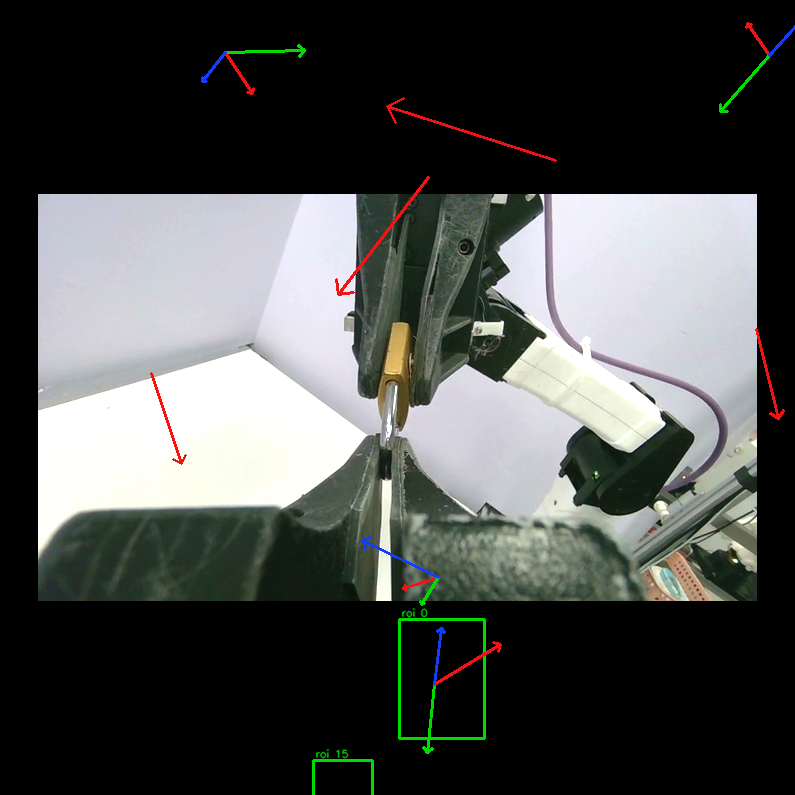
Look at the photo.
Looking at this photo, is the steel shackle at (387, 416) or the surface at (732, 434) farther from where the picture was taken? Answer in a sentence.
Between the surface at (732, 434) and the steel shackle at (387, 416), the one that lies farther from the camera is the surface at (732, 434).

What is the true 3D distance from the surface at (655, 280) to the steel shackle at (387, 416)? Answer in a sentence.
The segment joining the surface at (655, 280) and the steel shackle at (387, 416) has a length of 71.7 cm.

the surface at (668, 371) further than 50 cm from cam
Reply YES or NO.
YES

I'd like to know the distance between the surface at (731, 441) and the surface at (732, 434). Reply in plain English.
Straight-line distance, the surface at (731, 441) to the surface at (732, 434): 1.4 cm.

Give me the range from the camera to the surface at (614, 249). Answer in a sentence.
The surface at (614, 249) sits 65.1 cm from the camera.

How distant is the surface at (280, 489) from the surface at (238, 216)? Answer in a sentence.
The real-world distance between the surface at (238, 216) and the surface at (280, 489) is approximately 51.9 cm.

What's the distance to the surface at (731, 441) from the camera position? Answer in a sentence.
The distance between the lens and the surface at (731, 441) is 69.0 cm.

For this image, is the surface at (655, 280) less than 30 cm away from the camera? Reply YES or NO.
NO

